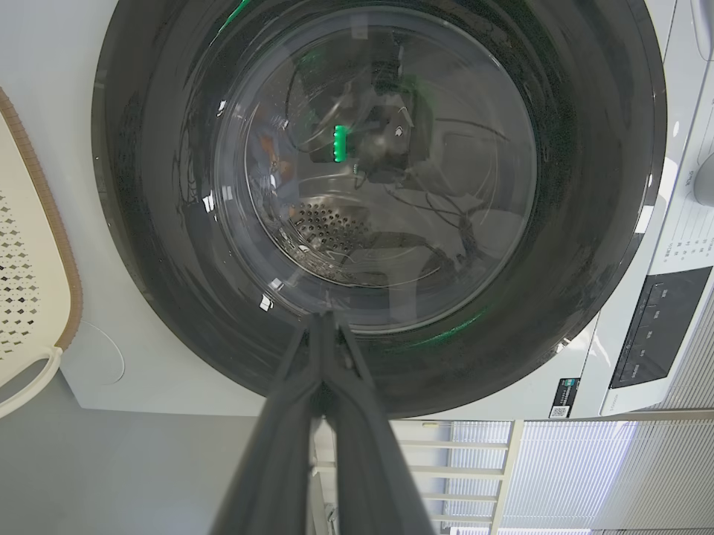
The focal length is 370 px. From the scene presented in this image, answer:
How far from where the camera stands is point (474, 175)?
33.3cm

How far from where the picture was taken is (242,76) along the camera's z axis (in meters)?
0.30

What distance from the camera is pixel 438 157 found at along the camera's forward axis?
13.18 inches

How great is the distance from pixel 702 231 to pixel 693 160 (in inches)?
2.89

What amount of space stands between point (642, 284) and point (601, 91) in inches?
8.17

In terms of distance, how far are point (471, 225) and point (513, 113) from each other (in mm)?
101

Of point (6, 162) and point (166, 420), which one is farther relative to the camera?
point (166, 420)

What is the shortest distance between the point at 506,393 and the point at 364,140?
333 millimetres

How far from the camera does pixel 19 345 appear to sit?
1.118 feet

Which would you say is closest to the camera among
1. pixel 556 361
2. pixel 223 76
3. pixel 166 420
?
pixel 223 76

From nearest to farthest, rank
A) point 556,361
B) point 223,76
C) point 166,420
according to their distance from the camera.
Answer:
point 223,76, point 556,361, point 166,420

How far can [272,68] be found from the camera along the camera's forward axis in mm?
309

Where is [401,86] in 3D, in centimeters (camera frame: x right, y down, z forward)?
(3.9, -15.6, 31.1)

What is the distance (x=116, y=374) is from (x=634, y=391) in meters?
0.65

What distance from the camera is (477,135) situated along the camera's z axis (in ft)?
1.05

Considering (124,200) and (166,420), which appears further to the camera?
(166,420)

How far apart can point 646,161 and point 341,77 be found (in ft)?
0.81

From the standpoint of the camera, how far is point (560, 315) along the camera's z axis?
0.35 meters

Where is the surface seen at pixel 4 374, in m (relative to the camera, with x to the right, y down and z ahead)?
(-0.331, 0.101, 0.311)

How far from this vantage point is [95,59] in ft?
0.96

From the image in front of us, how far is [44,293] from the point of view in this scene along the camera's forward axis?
368 millimetres

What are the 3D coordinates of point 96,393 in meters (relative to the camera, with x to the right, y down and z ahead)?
(-0.370, 0.180, 0.491)
